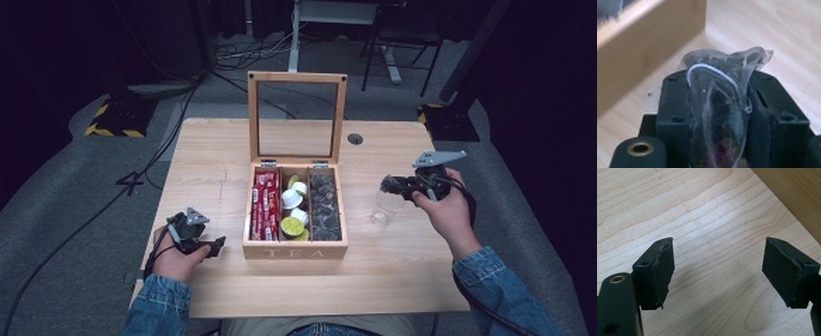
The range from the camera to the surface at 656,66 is 26.9cm.
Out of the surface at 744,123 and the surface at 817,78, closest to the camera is the surface at 744,123.
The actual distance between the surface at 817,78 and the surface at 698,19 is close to 11.4cm.
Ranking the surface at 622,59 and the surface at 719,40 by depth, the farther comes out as the surface at 719,40.
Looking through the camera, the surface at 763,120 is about 8.3cm away.
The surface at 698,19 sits 27.7cm from the camera.
